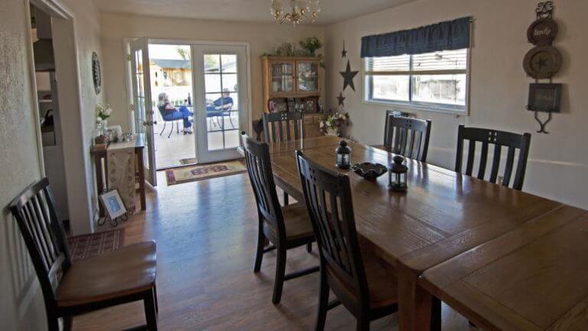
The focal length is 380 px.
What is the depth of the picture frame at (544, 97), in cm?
348.8
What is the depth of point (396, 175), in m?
2.119
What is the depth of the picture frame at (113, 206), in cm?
378.7
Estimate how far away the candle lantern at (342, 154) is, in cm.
262.9
